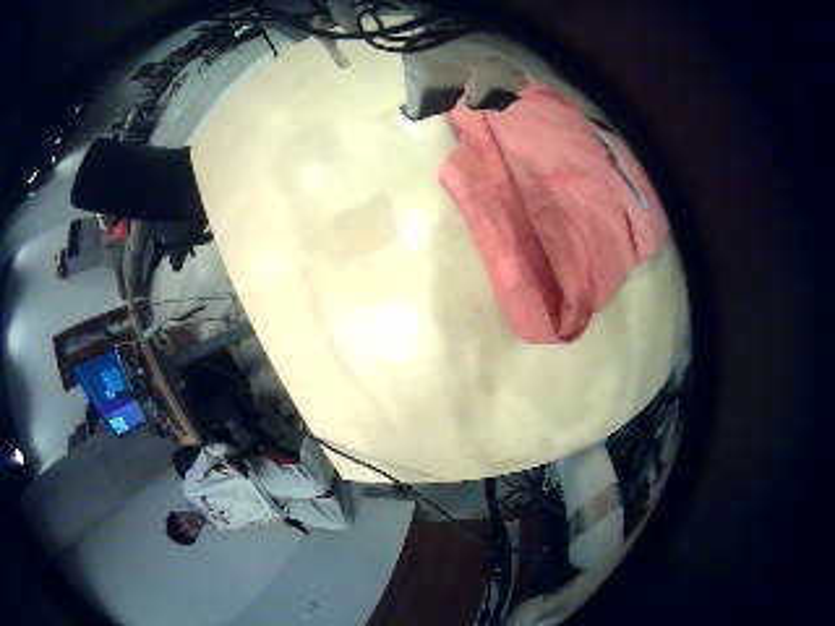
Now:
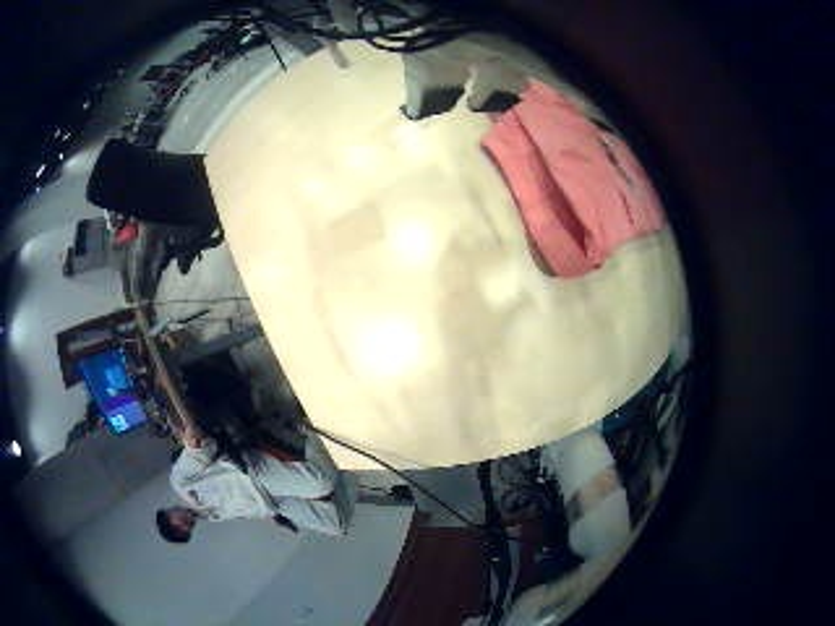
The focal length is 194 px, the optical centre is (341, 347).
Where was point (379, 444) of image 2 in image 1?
[380, 455]
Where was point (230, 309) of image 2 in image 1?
[225, 306]
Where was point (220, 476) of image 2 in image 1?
[225, 481]
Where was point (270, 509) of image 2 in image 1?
[275, 512]
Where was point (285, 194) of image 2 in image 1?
[274, 189]
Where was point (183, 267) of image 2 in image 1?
[176, 263]
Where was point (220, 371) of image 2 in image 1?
[216, 371]
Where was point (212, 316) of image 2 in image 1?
[207, 314]
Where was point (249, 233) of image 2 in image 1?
[235, 234]
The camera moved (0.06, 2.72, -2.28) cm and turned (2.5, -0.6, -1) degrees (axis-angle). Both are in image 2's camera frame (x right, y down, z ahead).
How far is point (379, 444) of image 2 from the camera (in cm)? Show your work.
Same point in image 1: (380, 455)
Lens distortion: too large to triangulate
Depth ≈ 28.8 cm
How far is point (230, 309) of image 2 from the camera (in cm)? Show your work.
Same point in image 1: (225, 306)
Lens distortion: too large to triangulate
Depth ≈ 146.8 cm
